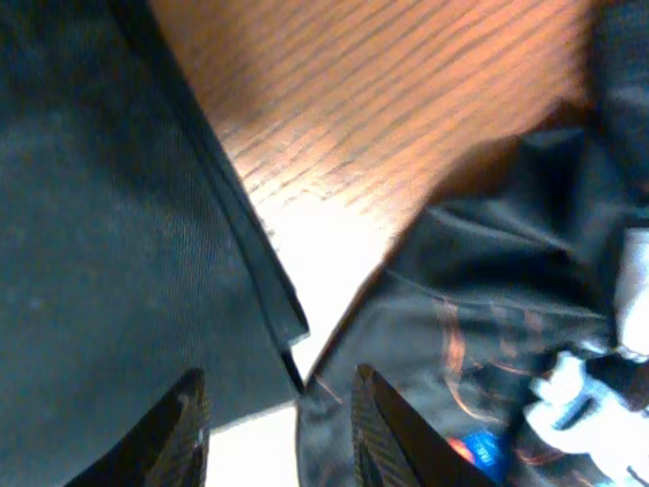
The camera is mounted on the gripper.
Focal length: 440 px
Query: Operator check: the black fabric at (66, 275) left or right of TCP?
Result: left
Query: Give me the side offset to the black garment at (487, 298), measured from the fingertips.
Result: right 6.9 cm
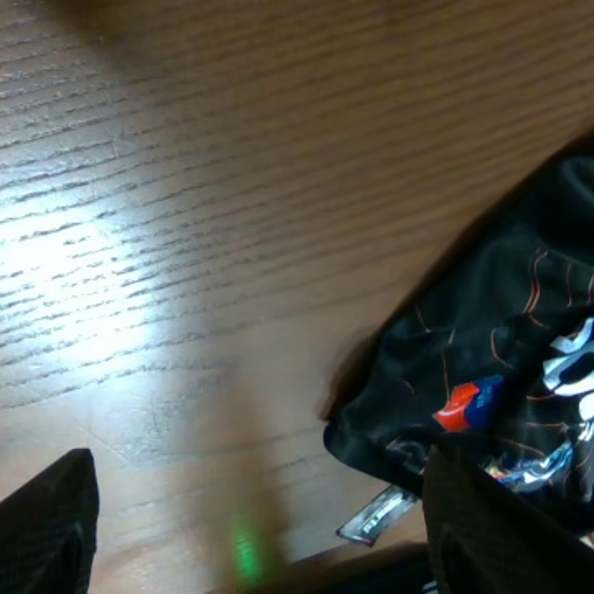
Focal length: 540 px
Query: Operator check: the printed garment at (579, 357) left or right of TCP?
Result: right
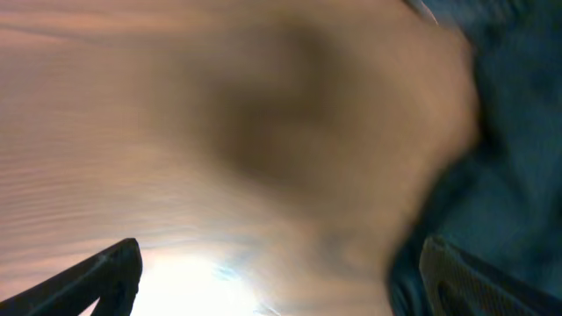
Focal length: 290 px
Query: Operator check: the dark garment at (493, 210) left or right of TCP?
Result: right
